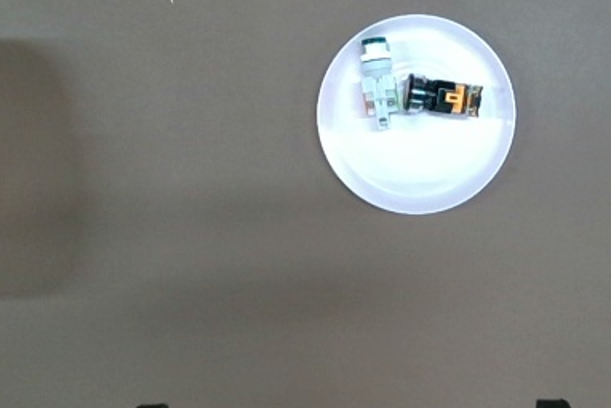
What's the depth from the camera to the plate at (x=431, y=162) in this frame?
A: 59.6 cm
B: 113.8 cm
A: 59.6 cm
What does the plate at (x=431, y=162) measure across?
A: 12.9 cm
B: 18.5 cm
B: 18.5 cm
